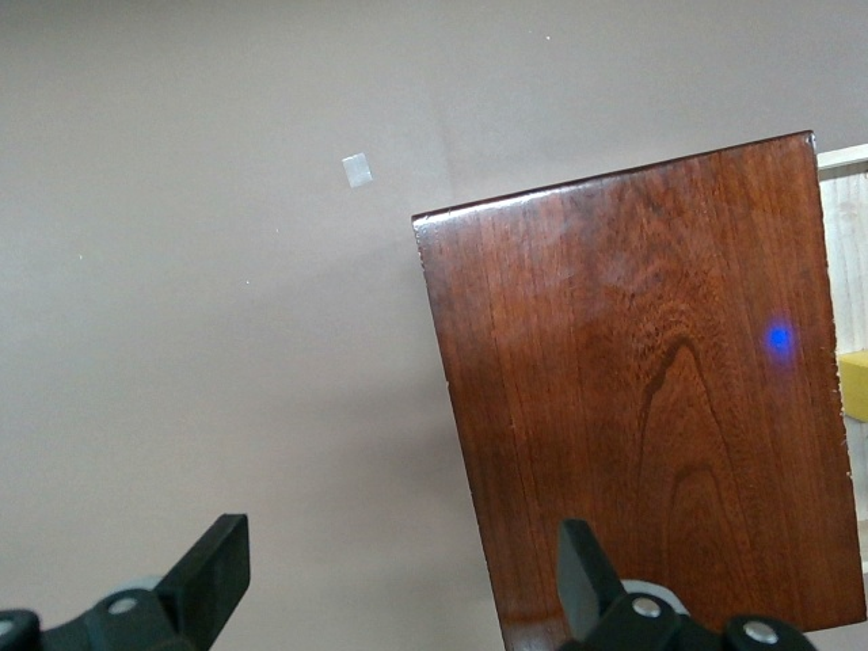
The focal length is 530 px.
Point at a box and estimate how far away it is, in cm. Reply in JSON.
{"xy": [651, 395], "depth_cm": 35.0}
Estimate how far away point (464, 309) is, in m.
0.346
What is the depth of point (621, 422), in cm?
35.3
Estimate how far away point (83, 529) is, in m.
0.611
